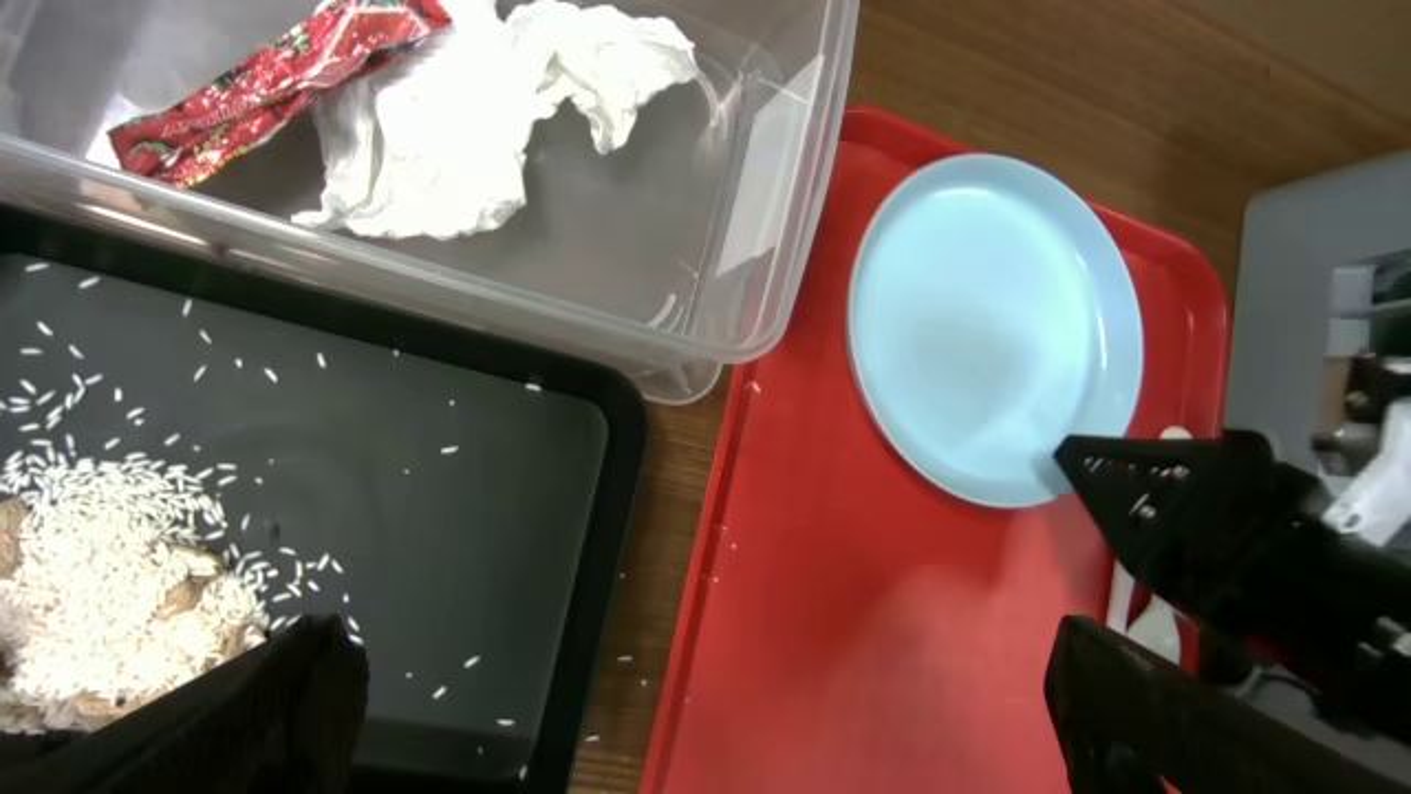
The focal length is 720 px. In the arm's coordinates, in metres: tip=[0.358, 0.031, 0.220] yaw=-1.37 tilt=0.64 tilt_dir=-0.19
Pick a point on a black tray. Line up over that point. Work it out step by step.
Black tray: at (472, 537)
Spot straight below the gripper: (560, 538)
Offset right in the image ≈ -0.036 m
Offset up in the image ≈ 0.001 m
Image right, in the arm's axes = (cos(yaw), sin(yaw)) = (cos(-1.37), sin(-1.37)) = (0.199, -0.980)
Image up, in the arm's axes = (-sin(yaw), cos(yaw)) = (0.980, 0.199)
Move = offset right × image right + offset up × image up = -0.036 × (0.199, -0.980) + 0.001 × (0.980, 0.199) = (-0.006, 0.035) m
New position = tip + move = (0.358, 0.031) + (-0.006, 0.035) = (0.352, 0.066) m
Distance to move = √((-0.006)² + 0.035²) = 0.036 m
Lined up to begin with (within 0.02 m)? 0.036 ≥ 0.02, so no
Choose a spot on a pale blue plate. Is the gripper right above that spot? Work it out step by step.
Pale blue plate: at (993, 301)
Spot straight below the gripper: (560, 538)
Offset right in the image ≈ 0.229 m
Offset up in the image ≈ 0.127 m
Image right, in the arm's axes = (cos(yaw), sin(yaw)) = (cos(-1.37), sin(-1.37)) = (0.199, -0.980)
Image up, in the arm's axes = (-sin(yaw), cos(yaw)) = (0.980, 0.199)
Move = offset right × image right + offset up × image up = 0.229 × (0.199, -0.980) + 0.127 × (0.980, 0.199) = (0.170, -0.199) m
New position = tip + move = (0.358, 0.031) + (0.170, -0.199) = (0.528, -0.168) m
Distance to move = √(0.170² + (-0.199)²) = 0.262 m
Lined up (within 0.02 m)? 0.262 ≥ 0.02, so no
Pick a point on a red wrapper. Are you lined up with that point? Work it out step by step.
Red wrapper: at (179, 144)
Spot straight below the gripper: (560, 538)
Offset right in the image ≈ -0.149 m
Offset up in the image ≈ 0.148 m
Image right, in the arm's axes = (cos(yaw), sin(yaw)) = (cos(-1.37), sin(-1.37)) = (0.199, -0.980)
Image up, in the arm's axes = (-sin(yaw), cos(yaw)) = (0.980, 0.199)
Move = offset right × image right + offset up × image up = -0.149 × (0.199, -0.980) + 0.148 × (0.980, 0.199) = (0.115, 0.175) m
New position = tip + move = (0.358, 0.031) + (0.115, 0.175) = (0.473, 0.206) m
Distance to move = √(0.115² + 0.175²) = 0.209 m
Lined up (within 0.02 m)? 0.209 ≥ 0.02, so no
